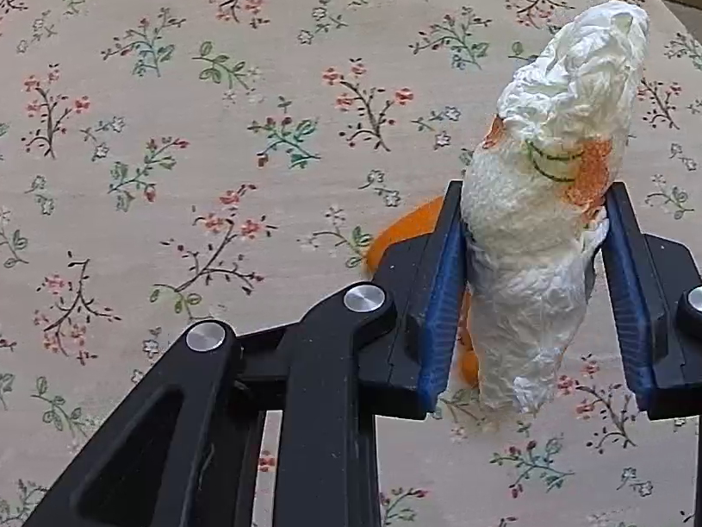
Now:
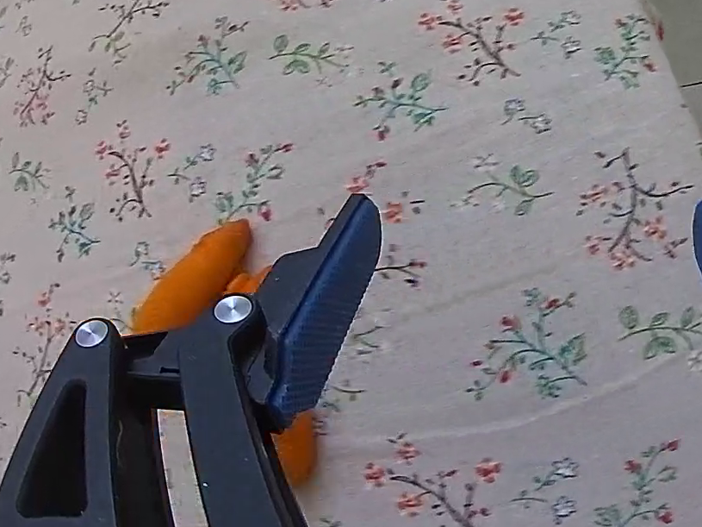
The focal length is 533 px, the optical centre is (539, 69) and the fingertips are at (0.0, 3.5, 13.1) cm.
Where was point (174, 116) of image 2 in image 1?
[417, 72]
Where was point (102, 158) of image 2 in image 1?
[331, 84]
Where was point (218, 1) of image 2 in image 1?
out of view
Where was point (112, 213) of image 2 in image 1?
[341, 137]
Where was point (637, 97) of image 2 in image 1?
out of view
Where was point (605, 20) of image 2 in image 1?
out of view
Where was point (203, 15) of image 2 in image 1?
out of view
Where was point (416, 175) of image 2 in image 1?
[620, 176]
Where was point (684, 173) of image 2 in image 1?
out of view
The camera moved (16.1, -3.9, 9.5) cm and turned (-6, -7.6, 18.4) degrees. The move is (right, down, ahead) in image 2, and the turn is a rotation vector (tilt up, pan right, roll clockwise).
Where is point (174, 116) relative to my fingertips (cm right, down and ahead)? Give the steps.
In image 1: (417, 72)
Lens distortion: too large to triangulate
Depth by eye ≈ 23.4 cm
Right of the camera ≈ -19.4 cm
Down from the camera ≈ 2.5 cm
From the fingertips = (right, down, depth) − fingertips = (-19.4, 2.5, 23.4) − (0.0, 3.5, 13.1) = (-19.4, -1.0, 10.3) cm
Between the fingers? no
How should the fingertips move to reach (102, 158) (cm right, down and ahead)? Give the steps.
In image 1: (331, 84)
Lens distortion: too large to triangulate
Depth by eye ≈ 21.5 cm
Right of the camera ≈ -24.0 cm
Down from the camera ≈ 4.8 cm
From the fingertips = (right, down, depth) − fingertips = (-24.0, 4.8, 21.5) − (0.0, 3.5, 13.1) = (-24.0, 1.3, 8.4) cm
Between the fingers? no
